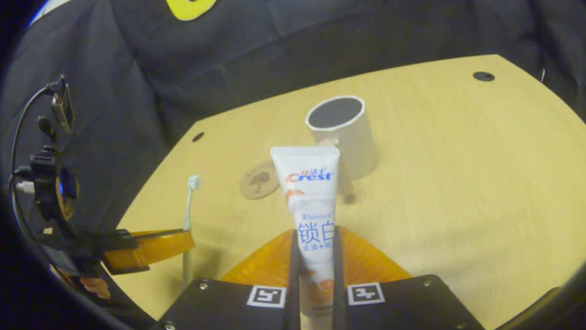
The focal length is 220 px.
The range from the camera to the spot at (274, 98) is 668 mm.
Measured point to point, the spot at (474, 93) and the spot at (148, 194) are 853 mm apart.
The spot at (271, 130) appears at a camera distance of 492 mm.
